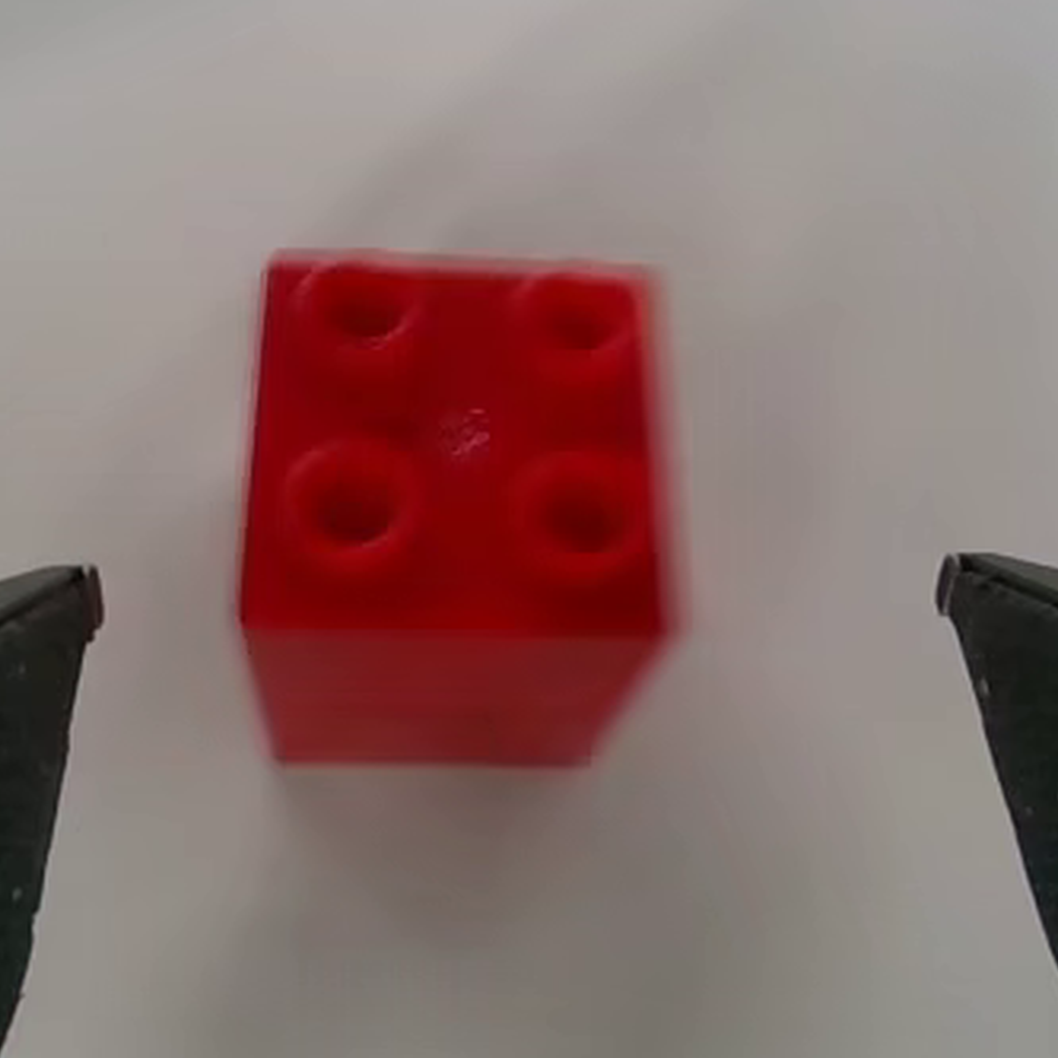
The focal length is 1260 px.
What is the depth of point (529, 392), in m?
0.11
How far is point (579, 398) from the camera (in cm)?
10.7
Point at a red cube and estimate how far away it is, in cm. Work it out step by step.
Location: (459, 573)
Opposite edges: (248, 507), (664, 516)
Size in pixels = √((664 - 248)² + (516 - 507)²) = 416 px
Physical size ≈ 3.3 cm
Depth = focal length · physical size / size in pixels = 1260 · 3.3 / 416 = 10.0 cm
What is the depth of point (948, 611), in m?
0.11
